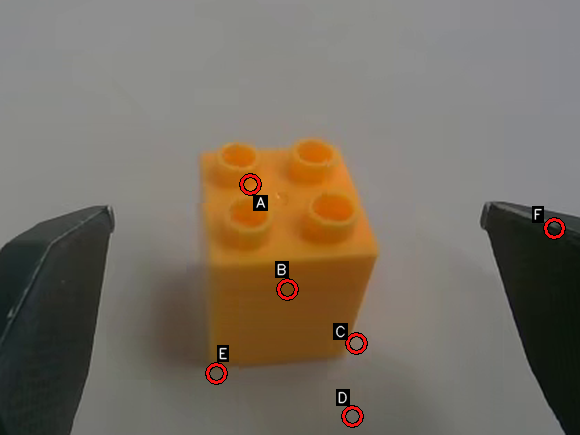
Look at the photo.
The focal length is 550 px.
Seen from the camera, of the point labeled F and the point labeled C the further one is the point labeled C.
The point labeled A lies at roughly 4.3 inches from the camera.
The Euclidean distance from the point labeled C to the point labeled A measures 1.8 inches.
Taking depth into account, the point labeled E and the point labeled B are 1.2 inches apart.
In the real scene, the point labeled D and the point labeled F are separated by 2.3 inches, point to point.
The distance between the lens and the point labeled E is 4.8 inches.
